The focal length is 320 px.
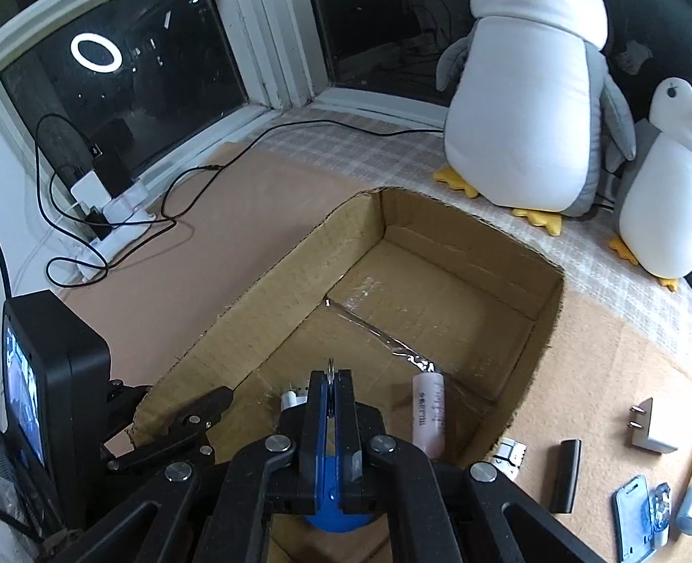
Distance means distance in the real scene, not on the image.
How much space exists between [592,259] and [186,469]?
35.4cm

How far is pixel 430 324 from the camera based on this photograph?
0.763 ft

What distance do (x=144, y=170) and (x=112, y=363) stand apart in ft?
1.091

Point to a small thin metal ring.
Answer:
(330, 367)

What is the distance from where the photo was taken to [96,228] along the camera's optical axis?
0.326m

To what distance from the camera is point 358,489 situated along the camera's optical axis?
0.209ft

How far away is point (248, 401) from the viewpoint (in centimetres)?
21.6

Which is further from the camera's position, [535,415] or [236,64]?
[236,64]

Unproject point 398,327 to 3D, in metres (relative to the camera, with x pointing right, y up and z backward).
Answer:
(0.040, -0.034, -0.235)

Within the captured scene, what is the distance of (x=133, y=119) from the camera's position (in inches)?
14.89

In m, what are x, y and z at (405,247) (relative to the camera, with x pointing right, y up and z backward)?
(0.053, 0.030, -0.280)

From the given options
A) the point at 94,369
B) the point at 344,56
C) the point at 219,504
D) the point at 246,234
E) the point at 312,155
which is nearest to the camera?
the point at 219,504

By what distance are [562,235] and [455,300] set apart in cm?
15.7

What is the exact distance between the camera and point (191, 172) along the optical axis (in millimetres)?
445

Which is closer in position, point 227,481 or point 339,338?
point 227,481

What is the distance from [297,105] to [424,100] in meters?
0.237

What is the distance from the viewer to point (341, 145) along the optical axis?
1.379 ft

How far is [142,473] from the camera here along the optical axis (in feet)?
0.388
